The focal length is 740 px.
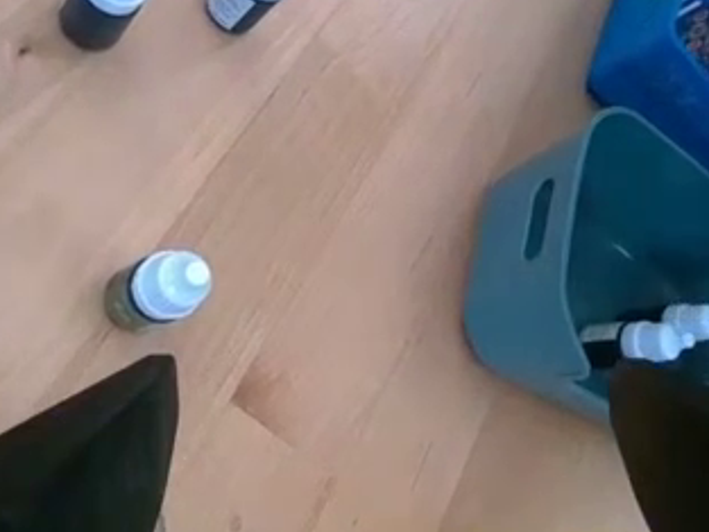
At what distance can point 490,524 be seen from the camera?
28.0 cm

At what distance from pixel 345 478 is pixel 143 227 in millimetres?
106

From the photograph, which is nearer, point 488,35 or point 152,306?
point 152,306

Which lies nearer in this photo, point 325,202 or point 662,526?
point 662,526

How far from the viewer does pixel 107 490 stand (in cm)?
8.0

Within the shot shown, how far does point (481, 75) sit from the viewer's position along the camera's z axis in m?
0.32

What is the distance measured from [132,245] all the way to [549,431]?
18.7cm

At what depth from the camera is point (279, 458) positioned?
0.768ft

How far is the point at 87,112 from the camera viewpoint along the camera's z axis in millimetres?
218

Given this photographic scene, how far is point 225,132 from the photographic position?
24.4 centimetres

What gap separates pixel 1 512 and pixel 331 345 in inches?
7.61

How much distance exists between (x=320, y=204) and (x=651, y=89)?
17.7cm

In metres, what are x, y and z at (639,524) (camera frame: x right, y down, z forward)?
(0.127, 0.115, 0.330)

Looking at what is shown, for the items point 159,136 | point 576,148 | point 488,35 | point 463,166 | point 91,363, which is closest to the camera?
point 91,363

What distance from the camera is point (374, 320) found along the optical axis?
0.871 feet

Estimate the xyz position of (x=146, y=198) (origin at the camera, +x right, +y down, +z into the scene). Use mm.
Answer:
(-64, -21, 224)

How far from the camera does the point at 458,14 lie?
1.056 feet

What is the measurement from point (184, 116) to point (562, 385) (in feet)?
0.53

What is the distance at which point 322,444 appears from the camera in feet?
0.80

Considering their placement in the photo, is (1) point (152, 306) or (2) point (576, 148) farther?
(2) point (576, 148)

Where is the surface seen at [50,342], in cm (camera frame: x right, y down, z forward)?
(-8.4, 2.1, 20.1)

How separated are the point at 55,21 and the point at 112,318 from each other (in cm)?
9.1

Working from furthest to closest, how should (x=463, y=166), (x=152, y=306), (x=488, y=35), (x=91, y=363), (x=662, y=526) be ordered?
(x=488, y=35)
(x=463, y=166)
(x=91, y=363)
(x=152, y=306)
(x=662, y=526)
